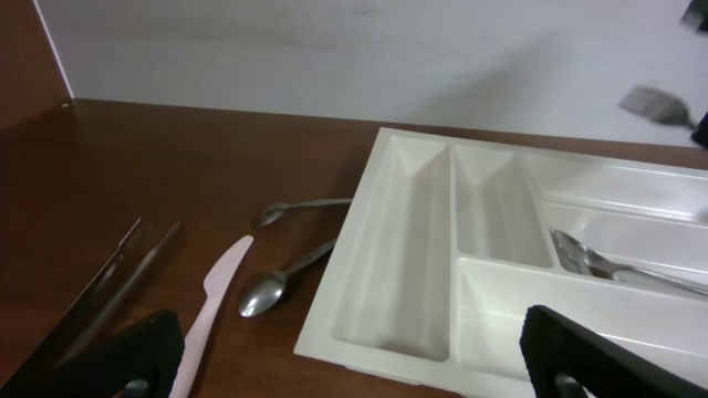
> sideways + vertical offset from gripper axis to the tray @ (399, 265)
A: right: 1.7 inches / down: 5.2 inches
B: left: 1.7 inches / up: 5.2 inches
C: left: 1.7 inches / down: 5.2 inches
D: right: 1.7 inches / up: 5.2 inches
A
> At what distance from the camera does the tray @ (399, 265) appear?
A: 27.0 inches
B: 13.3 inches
B
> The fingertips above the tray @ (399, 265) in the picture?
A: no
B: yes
A
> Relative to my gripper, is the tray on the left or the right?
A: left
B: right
B
